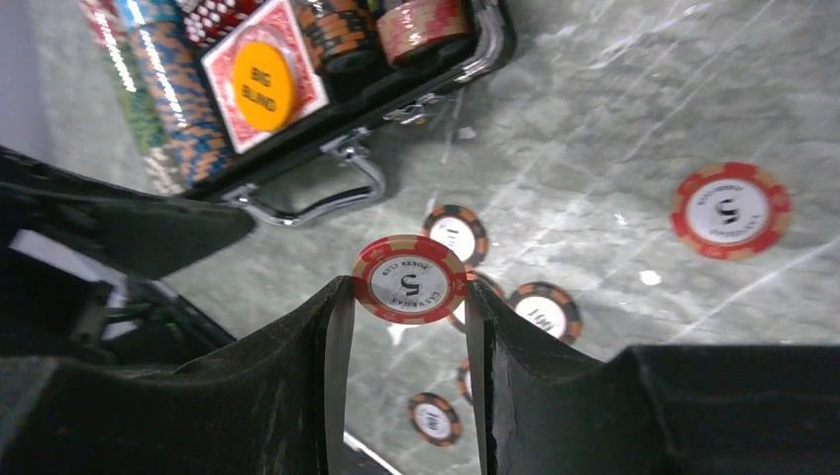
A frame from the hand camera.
Q1. how far is the case at (331, 133) off the gripper centerline, left or right in m? Return JSON. Use signs: + is left.
A1. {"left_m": 0.045}

Q2. Does the TCP fall short of the case at (331, 133) after 0.06 metres along its heading? Return JSON.
A2. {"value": true}

Q3. What's the fingertip-to-target distance if the target is the yellow disc at (263, 79) in m? Return JSON.
A3. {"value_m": 0.163}

